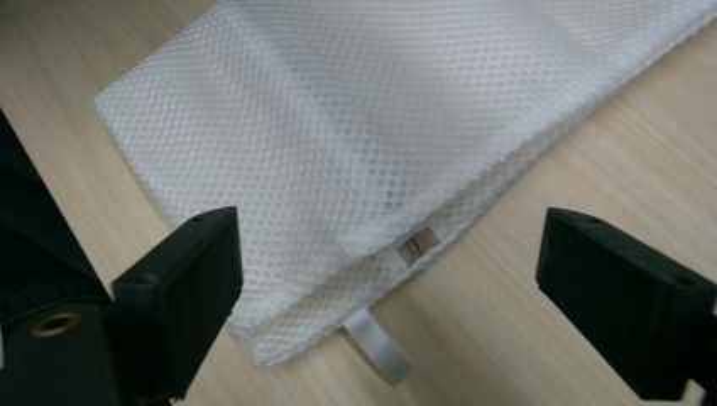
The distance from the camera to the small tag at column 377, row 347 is 14.4 cm.
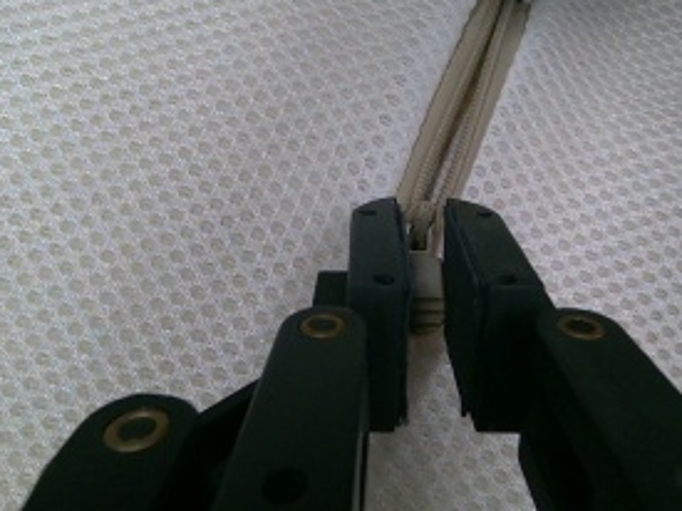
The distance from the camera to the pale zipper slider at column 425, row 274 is 10.0 cm.
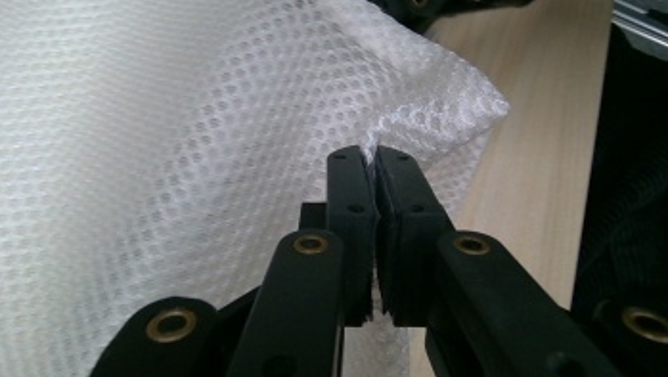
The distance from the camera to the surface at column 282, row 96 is 13.1 cm.
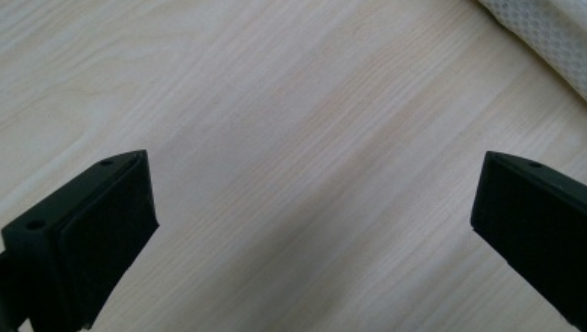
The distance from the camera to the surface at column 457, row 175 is 15.8 cm.
